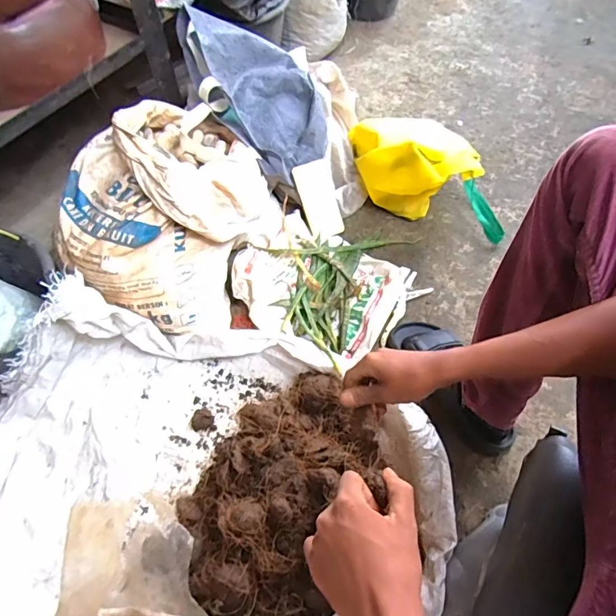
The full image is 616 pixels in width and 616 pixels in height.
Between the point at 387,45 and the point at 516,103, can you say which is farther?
the point at 387,45

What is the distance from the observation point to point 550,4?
4.691ft

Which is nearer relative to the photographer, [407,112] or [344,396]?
[344,396]

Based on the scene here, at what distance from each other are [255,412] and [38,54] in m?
0.69

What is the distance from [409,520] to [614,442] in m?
0.22

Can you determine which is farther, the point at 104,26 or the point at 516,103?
the point at 516,103

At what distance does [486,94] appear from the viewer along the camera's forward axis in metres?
1.22

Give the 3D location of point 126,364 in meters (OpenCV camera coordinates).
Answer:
(-0.346, 0.108, 0.825)

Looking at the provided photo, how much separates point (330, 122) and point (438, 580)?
931 mm

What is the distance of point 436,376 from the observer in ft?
1.52

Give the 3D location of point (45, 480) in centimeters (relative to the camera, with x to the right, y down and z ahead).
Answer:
(-44.0, 28.8, 72.4)

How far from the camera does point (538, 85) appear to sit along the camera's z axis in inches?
48.69

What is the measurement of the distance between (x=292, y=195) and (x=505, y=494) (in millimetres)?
706

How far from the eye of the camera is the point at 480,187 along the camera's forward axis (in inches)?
41.28

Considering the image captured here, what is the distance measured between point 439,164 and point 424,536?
648 mm

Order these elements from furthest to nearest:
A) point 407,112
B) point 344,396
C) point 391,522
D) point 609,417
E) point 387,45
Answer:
point 387,45 → point 407,112 → point 344,396 → point 609,417 → point 391,522

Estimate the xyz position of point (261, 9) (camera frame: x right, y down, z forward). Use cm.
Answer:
(-10.9, -70.4, 102.1)

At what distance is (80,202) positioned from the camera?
751mm

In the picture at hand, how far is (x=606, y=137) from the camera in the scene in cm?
43.2

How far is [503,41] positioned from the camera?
4.381 feet

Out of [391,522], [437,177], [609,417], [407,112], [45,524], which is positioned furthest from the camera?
[407,112]

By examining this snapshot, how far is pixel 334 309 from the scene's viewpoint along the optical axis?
0.87 metres

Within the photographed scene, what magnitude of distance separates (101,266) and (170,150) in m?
0.28
